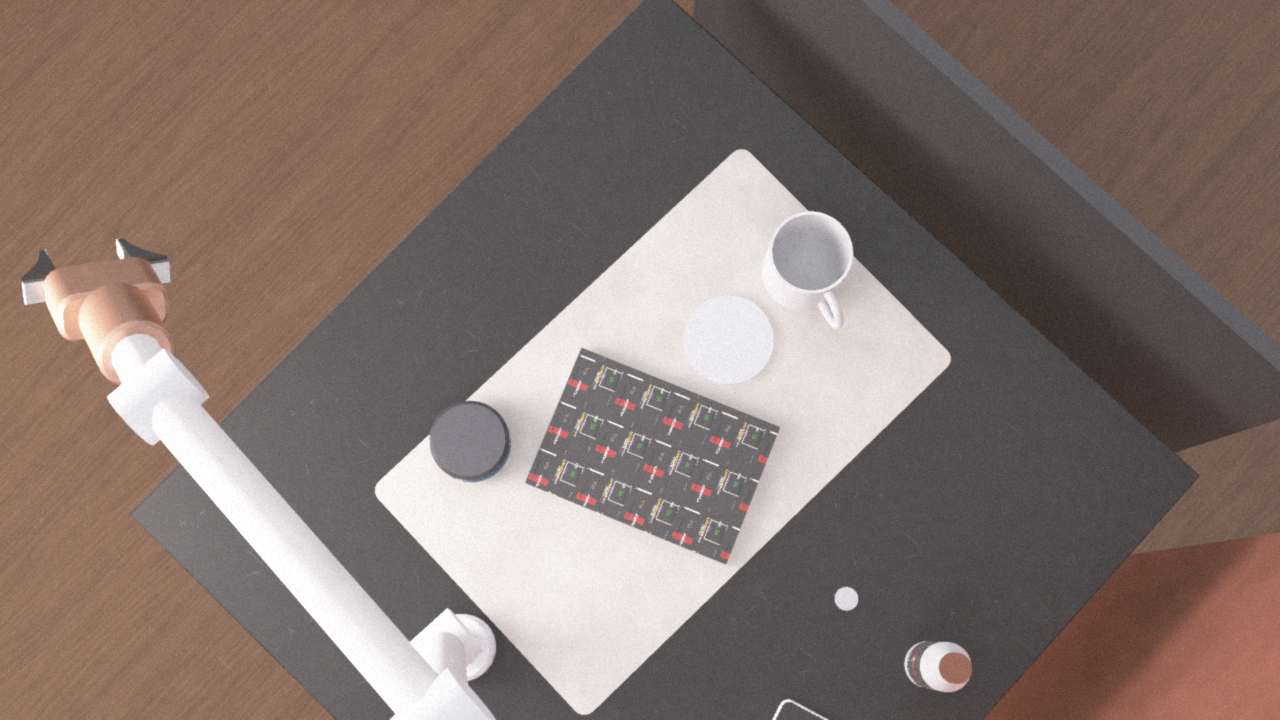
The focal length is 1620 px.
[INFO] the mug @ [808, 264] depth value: 5.8 feet
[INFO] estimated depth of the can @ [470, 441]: 5.6 feet
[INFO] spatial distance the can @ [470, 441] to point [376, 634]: 1.8 feet
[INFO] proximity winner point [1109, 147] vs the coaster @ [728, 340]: The coaster @ [728, 340]
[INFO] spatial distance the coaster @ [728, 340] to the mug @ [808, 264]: 0.4 feet
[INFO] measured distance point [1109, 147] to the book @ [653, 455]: 4.2 feet
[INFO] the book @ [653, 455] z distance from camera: 5.7 feet
